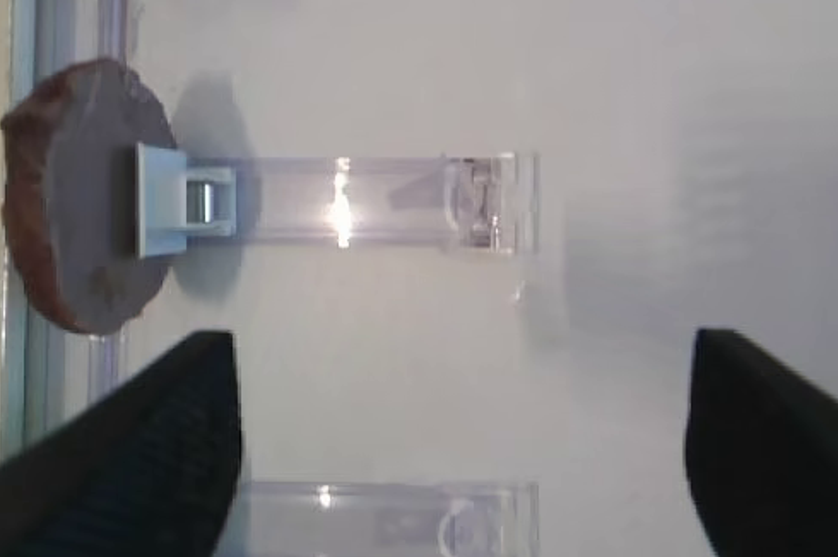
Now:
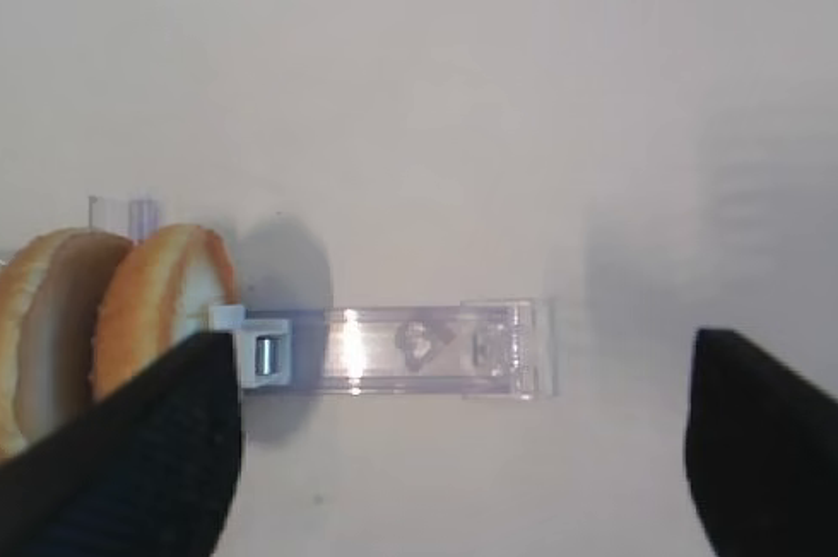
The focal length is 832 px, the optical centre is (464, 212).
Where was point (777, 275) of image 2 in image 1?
out of view
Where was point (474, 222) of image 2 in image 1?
out of view
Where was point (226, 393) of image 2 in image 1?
on the gripper
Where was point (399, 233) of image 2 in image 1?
out of view
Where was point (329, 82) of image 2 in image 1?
out of view
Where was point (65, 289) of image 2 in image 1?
out of view
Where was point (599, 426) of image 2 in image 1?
out of view
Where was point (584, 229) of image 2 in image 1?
out of view
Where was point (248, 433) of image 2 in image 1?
out of view
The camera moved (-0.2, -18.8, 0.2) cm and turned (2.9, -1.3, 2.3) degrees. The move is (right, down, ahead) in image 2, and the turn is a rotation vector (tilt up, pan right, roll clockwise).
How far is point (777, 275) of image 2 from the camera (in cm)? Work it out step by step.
In image 1: out of view, so can't triangulate
Depth by eye: about 31.8 cm
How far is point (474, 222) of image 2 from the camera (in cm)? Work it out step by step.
In image 1: out of view, so can't triangulate
Depth by eye: about 33.5 cm
